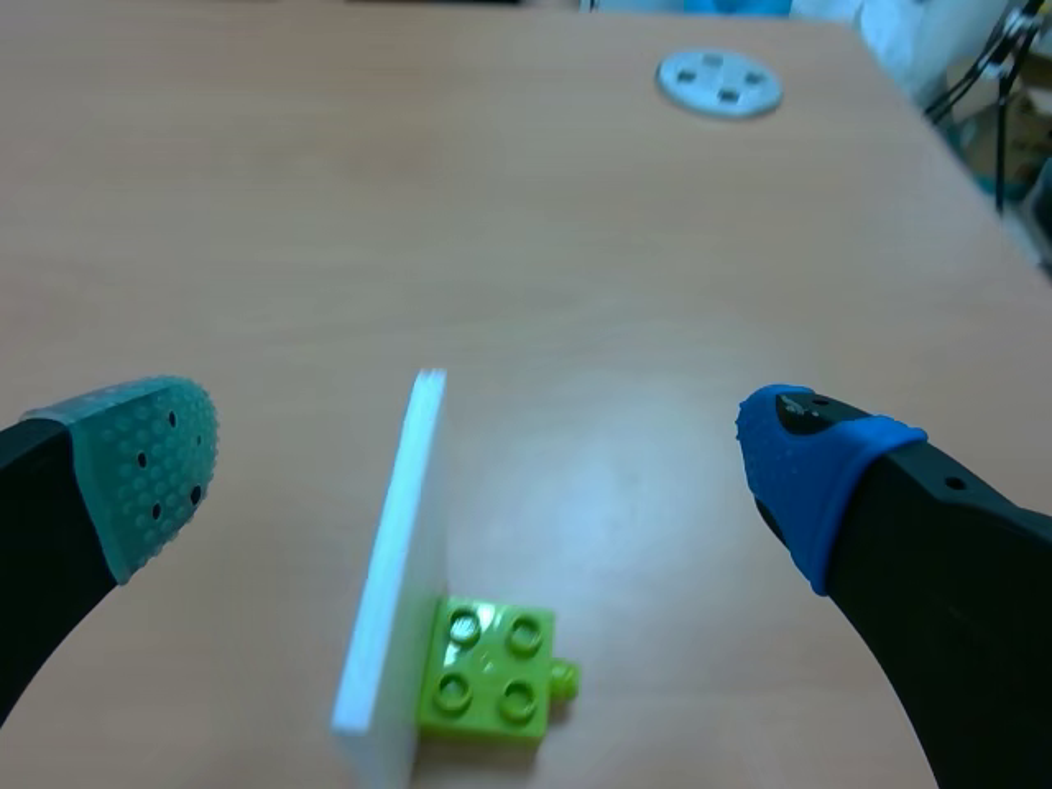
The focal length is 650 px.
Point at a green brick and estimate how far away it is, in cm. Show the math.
Pixel: (489, 671)
Endpoints: (491, 743), (509, 605)
Size in the image = sqrt((509 - 491)**2 + (743 - 605)**2) = 139 px
Physical size ~ 3.5 cm
Distance from the camera = focal length * physical size / size in the image = 650 * 3.5 / 139 = 16.4 cm
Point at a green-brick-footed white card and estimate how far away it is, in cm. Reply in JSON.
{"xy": [390, 576], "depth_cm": 10.8}
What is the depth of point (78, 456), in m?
0.08
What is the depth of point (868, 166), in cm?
34.8
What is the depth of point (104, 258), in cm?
26.9
